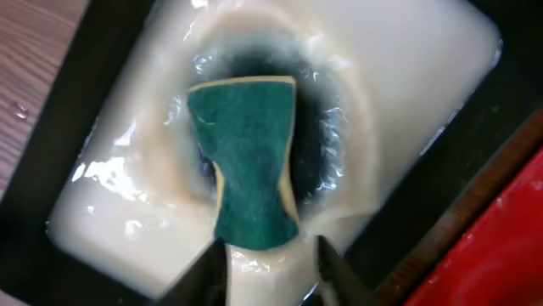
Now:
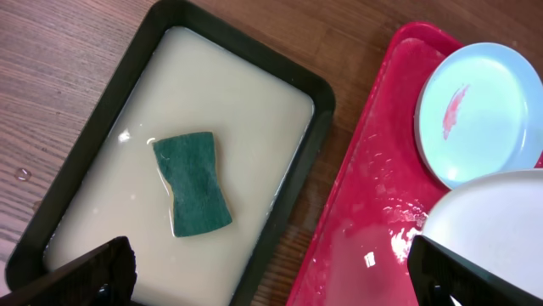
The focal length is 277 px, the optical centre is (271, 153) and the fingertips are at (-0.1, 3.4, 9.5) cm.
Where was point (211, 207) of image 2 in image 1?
[273, 211]
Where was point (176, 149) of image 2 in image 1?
[226, 108]
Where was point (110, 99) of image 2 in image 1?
[120, 3]
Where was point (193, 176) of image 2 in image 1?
[249, 159]
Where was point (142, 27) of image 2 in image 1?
out of view
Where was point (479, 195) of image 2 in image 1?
out of view
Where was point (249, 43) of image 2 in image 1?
out of view
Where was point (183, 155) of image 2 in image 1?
[237, 120]
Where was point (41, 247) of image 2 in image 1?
[43, 215]
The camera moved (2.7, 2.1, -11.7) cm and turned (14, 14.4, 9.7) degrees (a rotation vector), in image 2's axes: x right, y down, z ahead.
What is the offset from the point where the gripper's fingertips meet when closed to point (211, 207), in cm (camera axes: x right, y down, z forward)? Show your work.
In image 1: (273, 211)
Lens distortion: small
Corrected for the turn = (273, 211) rotated by (-14, -14.4, -9.7) degrees = (216, 295)
Shift in y = 295 - 207 = 88 px
Pixels from centre = 295 - 153 = 142 px
Depth = (focal length × move down - pixels from centre × move ahead) / shift = (277 × 2.1 - 142 × (-11.7)) / 88 = (581.7 - (-1661.4)) / 88 = 2243.1 / 88 = 25.5 cm
Right of the camera = (x - centre x) × depth / focal length = (211 - 271) × 25.5 / 277 = -5.5 cm
Down from the camera = (y - centre y) × depth / focal length = (207 - 153) × 25.5 / 277 = 5.0 cm
Offset = (right, down, depth) - fingertips = (-5.5, 5.0, 25.5) - (-0.1, 3.4, 9.5) = (-5.4, 1.6, 16.0) cm
Between the fingers? no
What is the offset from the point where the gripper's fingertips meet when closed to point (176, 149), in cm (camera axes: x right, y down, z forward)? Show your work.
In image 1: (226, 108)
Lens distortion: small
Corrected for the turn = (226, 108) rotated by (-14, -14.4, -9.7) degrees = (149, 190)
Shift in y = 190 - 149 = 41 px
Pixels from centre = 190 - 153 = 37 px
Depth = (focal length × move down - pixels from centre × move ahead) / shift = (277 × 2.1 - 37 × (-11.7)) / 41 = (581.7 - (-432.9)) / 41 = 1014.6 / 41 = 24.7 cm
Right of the camera = (x - centre x) × depth / focal length = (176 - 271) × 24.7 / 277 = -8.5 cm
Down from the camera = (y - centre y) × depth / focal length = (149 - 153) × 24.7 / 277 = -0.4 cm
Offset = (right, down, depth) - fingertips = (-8.5, -0.4, 24.7) - (-0.1, 3.4, 9.5) = (-8.4, -3.8, 15.2) cm
Between the fingers? no
